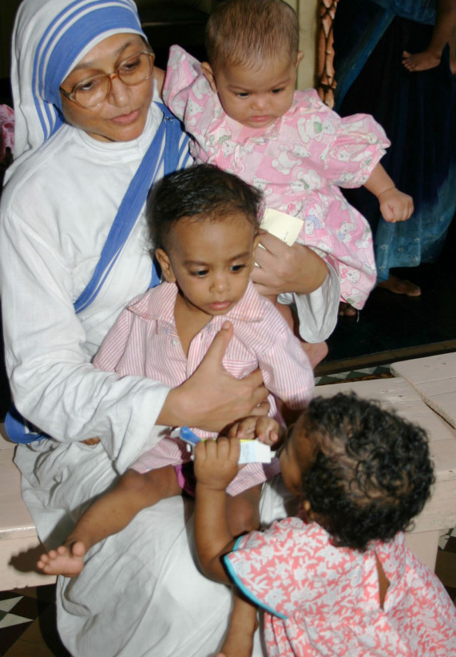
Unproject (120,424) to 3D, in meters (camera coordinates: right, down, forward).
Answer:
(-0.23, 0.21, 1.83)

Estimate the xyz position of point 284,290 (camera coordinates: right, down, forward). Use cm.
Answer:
(14, -10, 214)

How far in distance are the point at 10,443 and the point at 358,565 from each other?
3.74ft

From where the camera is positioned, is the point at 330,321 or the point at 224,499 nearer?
the point at 224,499

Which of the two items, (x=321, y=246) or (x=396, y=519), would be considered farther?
(x=321, y=246)

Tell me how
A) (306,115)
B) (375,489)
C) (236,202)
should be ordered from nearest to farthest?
(375,489)
(236,202)
(306,115)

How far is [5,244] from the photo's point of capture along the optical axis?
6.20 ft

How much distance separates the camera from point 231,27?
205cm

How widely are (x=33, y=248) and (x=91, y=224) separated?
0.15 metres

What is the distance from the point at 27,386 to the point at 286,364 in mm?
580

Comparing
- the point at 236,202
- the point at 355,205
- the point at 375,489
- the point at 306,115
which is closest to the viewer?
the point at 375,489

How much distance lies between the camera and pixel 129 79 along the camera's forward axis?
183 cm

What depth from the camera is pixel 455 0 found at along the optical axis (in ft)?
15.0

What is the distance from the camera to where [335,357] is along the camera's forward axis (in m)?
4.31

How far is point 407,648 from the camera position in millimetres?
1763

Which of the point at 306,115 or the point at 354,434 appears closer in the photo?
the point at 354,434

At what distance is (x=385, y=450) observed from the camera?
5.15ft

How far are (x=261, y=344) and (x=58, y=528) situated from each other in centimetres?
67

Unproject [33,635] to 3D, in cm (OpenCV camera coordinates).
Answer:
(-59, 93, 259)

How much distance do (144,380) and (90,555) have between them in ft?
1.48

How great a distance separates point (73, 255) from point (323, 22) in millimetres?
3088

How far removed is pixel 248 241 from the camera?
6.11ft

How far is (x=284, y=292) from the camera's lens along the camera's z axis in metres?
2.16
